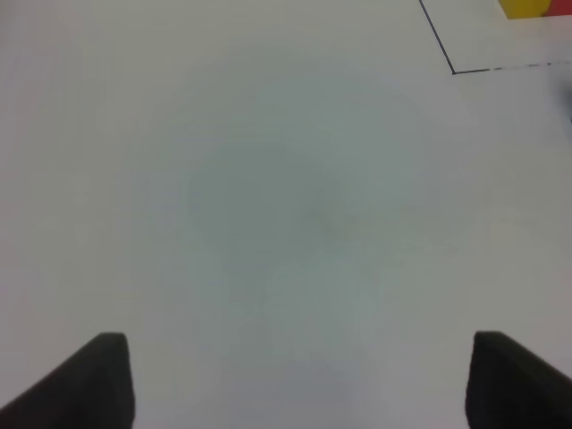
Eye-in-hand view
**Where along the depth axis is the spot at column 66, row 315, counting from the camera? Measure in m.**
0.370

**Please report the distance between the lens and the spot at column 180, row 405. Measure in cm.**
33.3

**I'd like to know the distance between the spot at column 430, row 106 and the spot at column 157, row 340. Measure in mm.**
313

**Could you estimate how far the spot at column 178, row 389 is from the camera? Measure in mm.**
339

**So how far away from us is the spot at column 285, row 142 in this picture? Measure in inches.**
18.6

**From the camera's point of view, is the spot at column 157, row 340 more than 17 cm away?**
Yes

